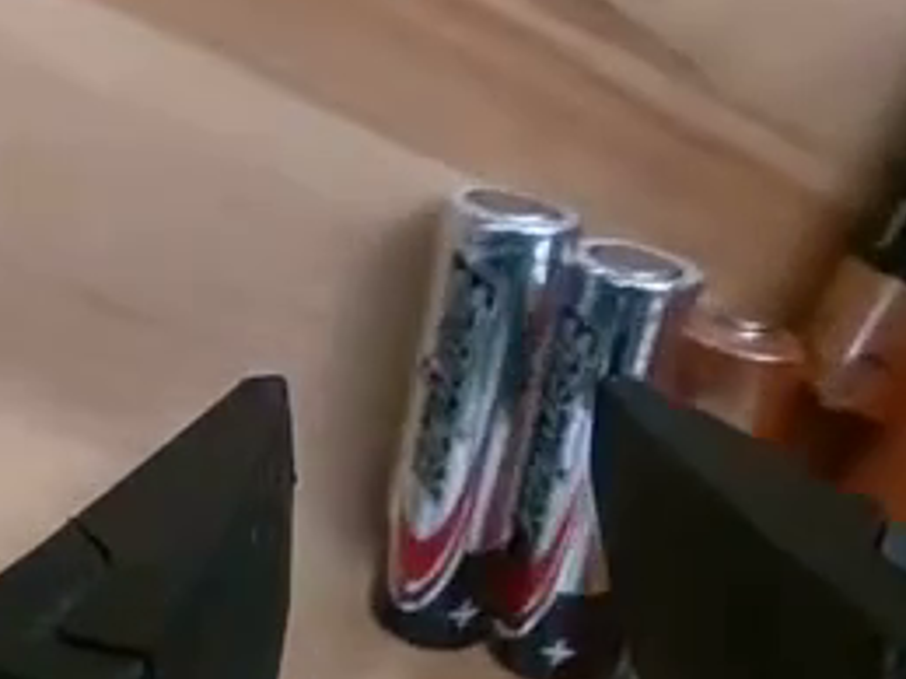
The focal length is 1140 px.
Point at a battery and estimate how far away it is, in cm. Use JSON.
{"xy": [508, 232], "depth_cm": 11.4}
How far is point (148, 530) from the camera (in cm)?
7.2
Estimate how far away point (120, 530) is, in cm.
7.3
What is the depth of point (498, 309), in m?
0.116
